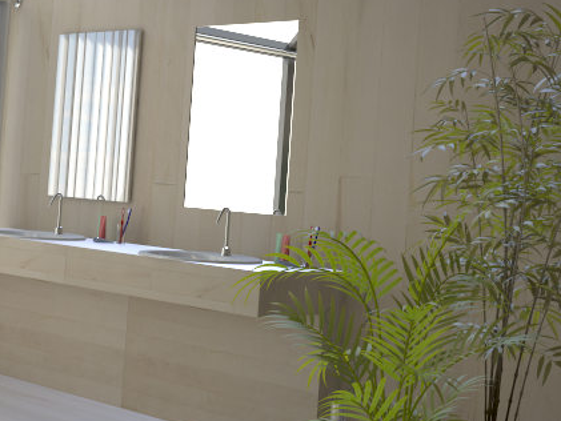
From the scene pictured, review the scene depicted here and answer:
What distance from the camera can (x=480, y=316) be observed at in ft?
14.8

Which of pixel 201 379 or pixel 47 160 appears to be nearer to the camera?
pixel 201 379

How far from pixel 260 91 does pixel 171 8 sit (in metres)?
0.76

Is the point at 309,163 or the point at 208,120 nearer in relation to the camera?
the point at 309,163

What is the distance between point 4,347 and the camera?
6.32 metres

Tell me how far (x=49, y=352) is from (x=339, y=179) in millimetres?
1974

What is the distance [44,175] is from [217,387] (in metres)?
1.79

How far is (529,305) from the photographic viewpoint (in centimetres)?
439

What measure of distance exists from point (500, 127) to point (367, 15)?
4.40ft

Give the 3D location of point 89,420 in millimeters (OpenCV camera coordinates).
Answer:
(-860, 943, 5337)

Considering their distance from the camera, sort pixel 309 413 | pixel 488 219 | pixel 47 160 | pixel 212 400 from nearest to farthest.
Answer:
pixel 488 219 → pixel 309 413 → pixel 212 400 → pixel 47 160

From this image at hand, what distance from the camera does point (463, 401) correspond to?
4568 millimetres

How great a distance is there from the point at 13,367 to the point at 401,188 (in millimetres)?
2577

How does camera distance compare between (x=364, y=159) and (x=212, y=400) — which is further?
(x=212, y=400)

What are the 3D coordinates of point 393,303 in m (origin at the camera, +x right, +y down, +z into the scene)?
(0.45, 0.37, 4.80)

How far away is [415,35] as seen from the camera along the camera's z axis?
15.6 ft

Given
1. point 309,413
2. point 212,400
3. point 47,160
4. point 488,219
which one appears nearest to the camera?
point 488,219

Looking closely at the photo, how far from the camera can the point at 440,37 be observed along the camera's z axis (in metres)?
4.68

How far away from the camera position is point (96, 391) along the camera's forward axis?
580 centimetres

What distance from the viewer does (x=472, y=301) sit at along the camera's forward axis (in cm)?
353

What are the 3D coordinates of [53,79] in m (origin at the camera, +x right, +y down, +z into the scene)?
(-1.23, -0.71, 6.34)

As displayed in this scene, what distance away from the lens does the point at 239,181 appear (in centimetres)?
539

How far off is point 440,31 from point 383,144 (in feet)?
1.70
